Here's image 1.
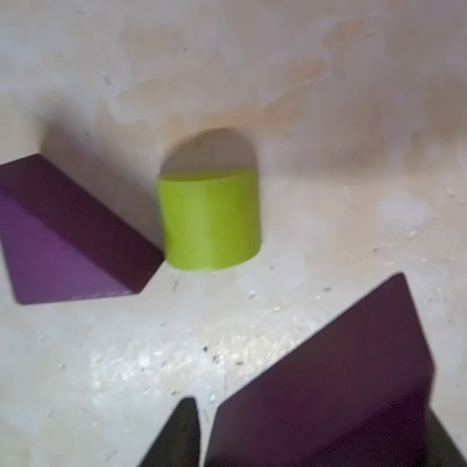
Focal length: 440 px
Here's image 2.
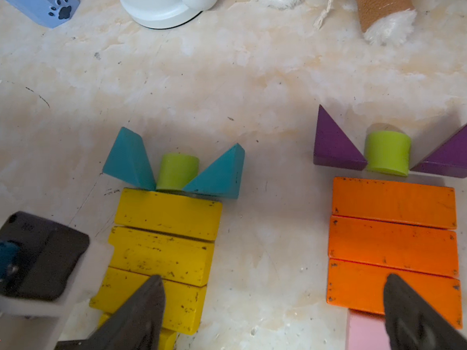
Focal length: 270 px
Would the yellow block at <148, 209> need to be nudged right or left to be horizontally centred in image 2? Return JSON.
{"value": "right"}
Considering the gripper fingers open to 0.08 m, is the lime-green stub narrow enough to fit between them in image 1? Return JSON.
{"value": true}
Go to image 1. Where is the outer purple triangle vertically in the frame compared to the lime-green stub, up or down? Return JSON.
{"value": "down"}
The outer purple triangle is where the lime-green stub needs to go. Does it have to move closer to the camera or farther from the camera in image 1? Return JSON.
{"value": "closer"}
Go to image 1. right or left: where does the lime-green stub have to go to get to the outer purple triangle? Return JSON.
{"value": "right"}
